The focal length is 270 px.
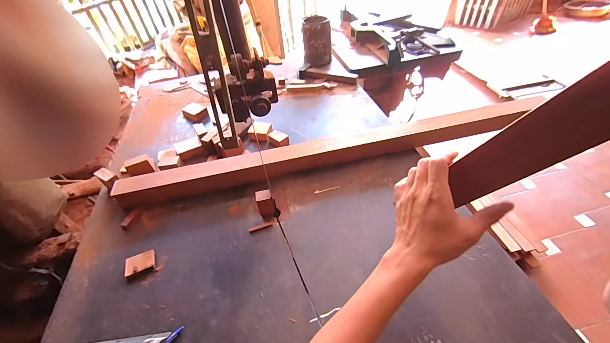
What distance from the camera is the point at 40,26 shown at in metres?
1.506

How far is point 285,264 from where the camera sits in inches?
21.18

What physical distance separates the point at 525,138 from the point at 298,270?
0.415 meters

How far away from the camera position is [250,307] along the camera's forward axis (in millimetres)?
484

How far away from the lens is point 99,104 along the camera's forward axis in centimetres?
183.1

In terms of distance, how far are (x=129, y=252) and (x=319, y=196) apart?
0.438 metres

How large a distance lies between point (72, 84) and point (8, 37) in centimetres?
33.9

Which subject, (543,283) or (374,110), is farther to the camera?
(543,283)

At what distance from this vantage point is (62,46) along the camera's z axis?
1.605 metres

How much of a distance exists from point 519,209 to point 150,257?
1802mm

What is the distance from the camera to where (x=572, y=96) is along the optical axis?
23.3 centimetres

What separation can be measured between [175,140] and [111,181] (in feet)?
0.788

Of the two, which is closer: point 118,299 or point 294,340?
point 294,340

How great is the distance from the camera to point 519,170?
0.289 meters

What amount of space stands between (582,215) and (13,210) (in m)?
2.362

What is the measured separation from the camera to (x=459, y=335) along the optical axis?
1.421 feet

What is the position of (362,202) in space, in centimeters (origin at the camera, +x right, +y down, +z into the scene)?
(13.7, 7.3, 63.8)

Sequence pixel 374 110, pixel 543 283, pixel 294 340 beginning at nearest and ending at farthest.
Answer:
1. pixel 294 340
2. pixel 374 110
3. pixel 543 283

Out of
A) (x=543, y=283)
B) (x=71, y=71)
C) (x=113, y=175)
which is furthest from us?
(x=71, y=71)

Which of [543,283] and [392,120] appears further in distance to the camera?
[392,120]

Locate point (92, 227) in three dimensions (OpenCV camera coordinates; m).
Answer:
(-0.513, 0.135, 0.651)

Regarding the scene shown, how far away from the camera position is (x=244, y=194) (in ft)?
2.274

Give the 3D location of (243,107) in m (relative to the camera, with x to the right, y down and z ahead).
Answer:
(-0.105, -0.109, 0.460)
